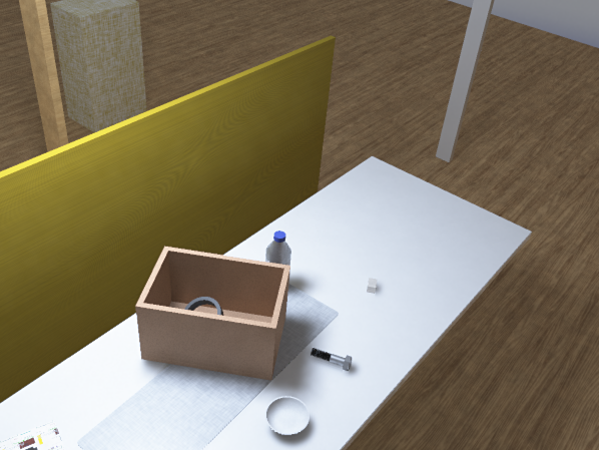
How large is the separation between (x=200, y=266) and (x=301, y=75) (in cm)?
83.0

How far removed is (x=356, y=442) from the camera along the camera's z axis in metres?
2.025

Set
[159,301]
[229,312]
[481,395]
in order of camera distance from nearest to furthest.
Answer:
[159,301]
[229,312]
[481,395]

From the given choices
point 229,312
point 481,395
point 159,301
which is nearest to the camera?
point 159,301

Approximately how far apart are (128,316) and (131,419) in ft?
2.026

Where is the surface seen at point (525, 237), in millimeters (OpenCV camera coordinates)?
(686, 36, 1929)

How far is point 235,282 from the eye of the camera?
5.005 feet

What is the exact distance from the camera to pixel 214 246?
210.4cm

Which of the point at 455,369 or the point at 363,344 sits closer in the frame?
the point at 363,344

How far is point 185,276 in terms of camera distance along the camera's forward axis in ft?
5.042

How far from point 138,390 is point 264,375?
0.901ft

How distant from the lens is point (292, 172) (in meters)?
2.289

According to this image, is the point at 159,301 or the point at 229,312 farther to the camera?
the point at 229,312

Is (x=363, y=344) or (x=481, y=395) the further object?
(x=481, y=395)

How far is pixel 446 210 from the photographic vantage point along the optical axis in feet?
6.573

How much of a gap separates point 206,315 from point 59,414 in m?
0.363

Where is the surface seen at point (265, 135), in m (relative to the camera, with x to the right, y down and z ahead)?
(-0.108, -0.287, 2.052)

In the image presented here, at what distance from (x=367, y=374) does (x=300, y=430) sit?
9.23 inches

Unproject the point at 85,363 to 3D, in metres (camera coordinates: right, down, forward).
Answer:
(-0.478, 0.309, 1.435)

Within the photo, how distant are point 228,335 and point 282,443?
24.8 centimetres

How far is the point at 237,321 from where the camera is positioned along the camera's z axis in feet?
4.385

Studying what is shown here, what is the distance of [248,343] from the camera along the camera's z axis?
136.8 centimetres

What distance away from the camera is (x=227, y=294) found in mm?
1554
